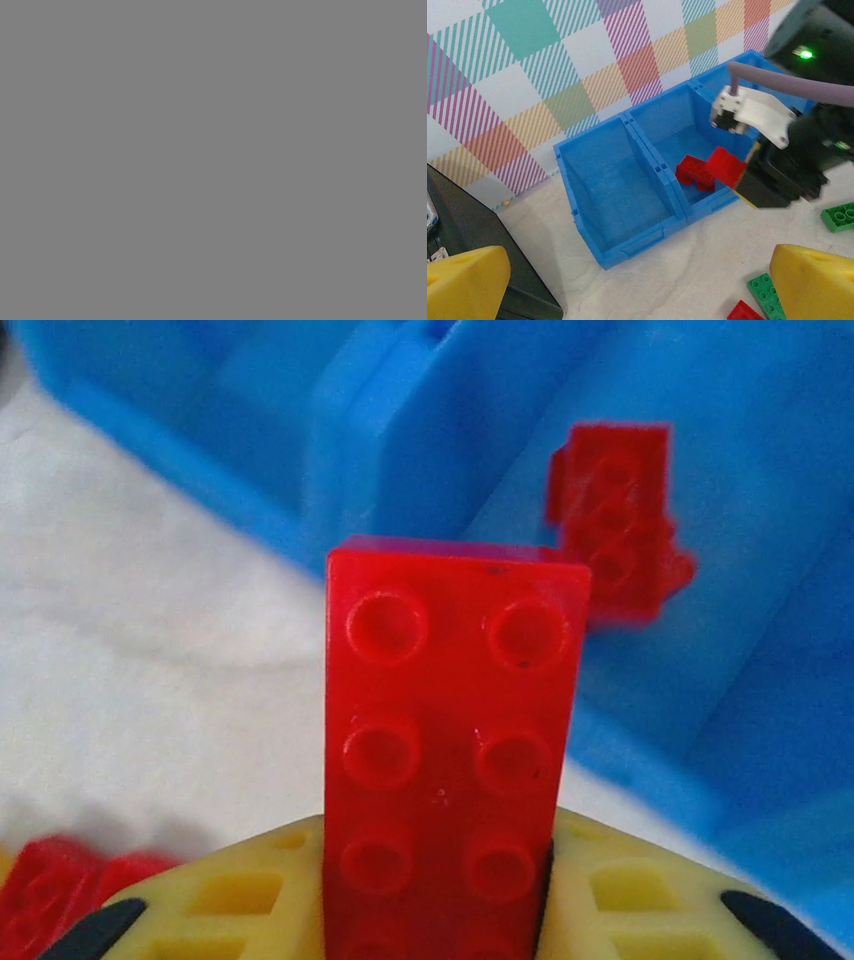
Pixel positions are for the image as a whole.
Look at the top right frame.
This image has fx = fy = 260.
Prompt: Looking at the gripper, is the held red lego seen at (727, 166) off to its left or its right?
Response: Easy: right.

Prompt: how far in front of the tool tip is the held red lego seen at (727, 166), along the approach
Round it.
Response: The held red lego seen at (727, 166): 8in.

